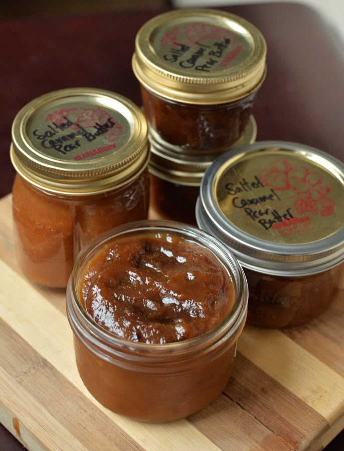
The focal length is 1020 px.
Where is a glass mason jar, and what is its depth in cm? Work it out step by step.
Pixel: (160, 362)
Opposite edges: (142, 419), (176, 223)
Size in the image = √((176 − 142)² + (419 − 223)²) = 199 px
Physical size ≈ 9.4 cm
Distance = focal length × physical size / size in the image = 1020 × 9.4 / 199 = 48.2 cm
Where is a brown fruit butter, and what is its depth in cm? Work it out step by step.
Pixel: (155, 318)
Opposite edges: (152, 421), (160, 221)
Size in the image = √((160 − 152)² + (421 − 221)²) = 200 px
Physical size ≈ 9.5 cm
Distance = focal length × physical size / size in the image = 1020 × 9.5 / 200 = 48.5 cm
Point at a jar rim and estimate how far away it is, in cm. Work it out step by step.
Pixel: (158, 349)
Opposite edges: (66, 302), (247, 290)
Size in the image = √((247 − 66)² + (302 − 290)²) = 181 px
Physical size ≈ 8.5 cm
Distance = focal length × physical size / size in the image = 1020 × 8.5 / 181 = 47.9 cm
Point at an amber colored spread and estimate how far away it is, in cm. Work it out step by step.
Pixel: (156, 288)
Opposite edges: (81, 284), (233, 293)
Size in the image = √((233 − 81)² + (293 − 284)²) = 152 px
Physical size ≈ 7.3 cm
Distance = focal length × physical size / size in the image = 1020 × 7.3 / 152 = 49.0 cm
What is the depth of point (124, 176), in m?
0.524
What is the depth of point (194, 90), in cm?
54.3
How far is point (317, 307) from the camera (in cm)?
54.7
